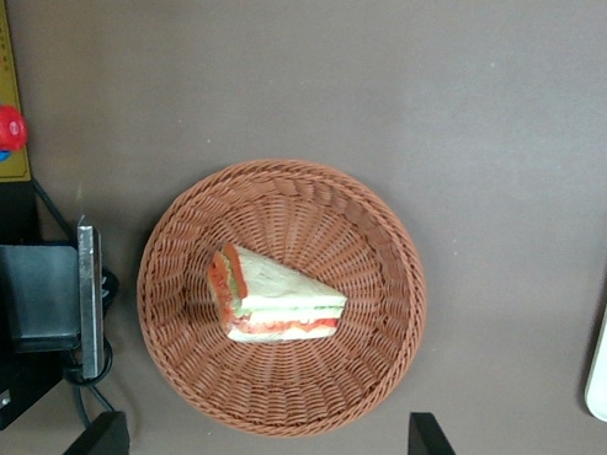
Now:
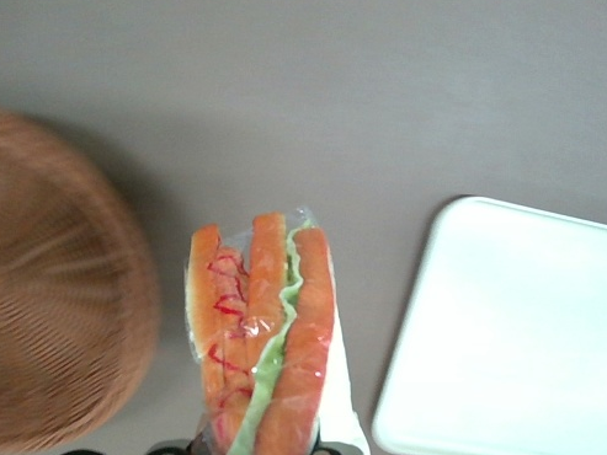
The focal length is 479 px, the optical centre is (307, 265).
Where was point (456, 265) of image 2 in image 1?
out of view
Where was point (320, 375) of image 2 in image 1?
moved
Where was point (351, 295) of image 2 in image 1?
[560, 286]
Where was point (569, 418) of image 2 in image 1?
out of view
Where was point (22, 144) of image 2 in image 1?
[336, 186]
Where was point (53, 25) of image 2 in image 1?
[335, 102]
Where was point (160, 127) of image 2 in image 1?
[410, 167]
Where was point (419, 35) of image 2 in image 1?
[606, 76]
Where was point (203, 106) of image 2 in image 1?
[443, 148]
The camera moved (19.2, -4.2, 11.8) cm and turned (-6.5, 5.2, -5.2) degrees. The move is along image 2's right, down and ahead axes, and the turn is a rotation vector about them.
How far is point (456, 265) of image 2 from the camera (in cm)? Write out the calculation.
Same point in image 1: out of view, so can't triangulate
Depth by eye ≈ 42.7 cm
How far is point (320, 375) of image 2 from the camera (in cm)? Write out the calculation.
Same point in image 1: it moved, so can't triangulate
Depth by eye ≈ 13.0 cm
